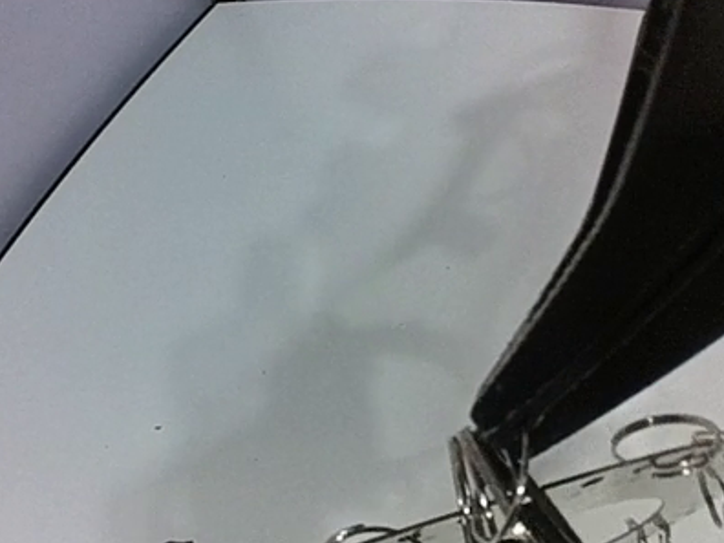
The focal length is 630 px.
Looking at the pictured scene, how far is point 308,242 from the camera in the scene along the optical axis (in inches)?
18.75

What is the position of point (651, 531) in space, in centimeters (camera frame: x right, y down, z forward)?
(15.6, 13.9, 29.3)

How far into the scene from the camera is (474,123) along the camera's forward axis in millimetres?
510

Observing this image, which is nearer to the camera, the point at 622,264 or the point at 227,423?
the point at 622,264

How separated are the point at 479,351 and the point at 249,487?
0.165 meters

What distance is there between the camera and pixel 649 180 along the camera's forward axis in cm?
5.9

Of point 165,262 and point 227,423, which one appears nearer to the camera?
point 227,423

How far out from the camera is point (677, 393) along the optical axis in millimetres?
336

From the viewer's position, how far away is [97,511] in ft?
1.241

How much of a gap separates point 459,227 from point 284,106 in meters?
0.238

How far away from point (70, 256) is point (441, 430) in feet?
1.242

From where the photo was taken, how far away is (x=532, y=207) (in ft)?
1.455

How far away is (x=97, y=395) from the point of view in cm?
43.7

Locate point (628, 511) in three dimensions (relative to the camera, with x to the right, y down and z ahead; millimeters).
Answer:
(145, 130, 303)

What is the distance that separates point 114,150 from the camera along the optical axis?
2.059 feet

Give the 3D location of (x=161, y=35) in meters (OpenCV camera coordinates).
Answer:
(-0.257, -0.304, 0.742)

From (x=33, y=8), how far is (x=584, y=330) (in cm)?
68.1

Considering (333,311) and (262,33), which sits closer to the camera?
(333,311)

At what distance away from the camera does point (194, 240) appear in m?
0.510

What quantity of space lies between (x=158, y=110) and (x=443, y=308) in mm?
418

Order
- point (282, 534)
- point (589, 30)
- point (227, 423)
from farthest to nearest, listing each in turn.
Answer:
1. point (589, 30)
2. point (227, 423)
3. point (282, 534)

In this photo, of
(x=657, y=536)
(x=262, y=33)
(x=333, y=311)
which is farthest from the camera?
(x=262, y=33)

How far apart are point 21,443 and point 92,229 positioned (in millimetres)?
219
